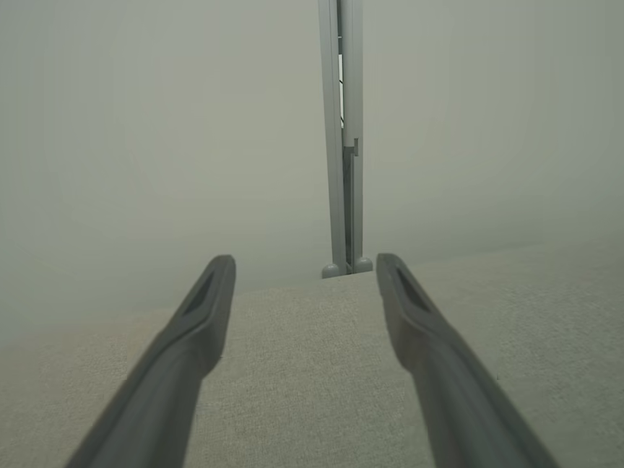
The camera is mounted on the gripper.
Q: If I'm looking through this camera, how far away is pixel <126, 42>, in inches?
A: It's roughly 22.8 in from the lens.
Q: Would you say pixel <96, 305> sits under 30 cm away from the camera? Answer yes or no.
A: no
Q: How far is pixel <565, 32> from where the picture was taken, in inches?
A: About 26.3 in.
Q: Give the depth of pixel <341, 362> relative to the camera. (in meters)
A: Maybe 0.317 m.
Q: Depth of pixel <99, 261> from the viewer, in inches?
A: It's about 28.1 in away.
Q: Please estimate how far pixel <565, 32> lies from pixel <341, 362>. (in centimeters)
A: The distance is about 78.0 cm.
